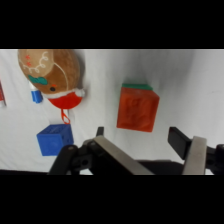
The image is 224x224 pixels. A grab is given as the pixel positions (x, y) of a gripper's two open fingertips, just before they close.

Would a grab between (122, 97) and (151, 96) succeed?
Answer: No

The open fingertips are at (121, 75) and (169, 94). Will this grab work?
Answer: No

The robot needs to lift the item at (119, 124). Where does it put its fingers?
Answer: [[112, 103], [159, 109]]

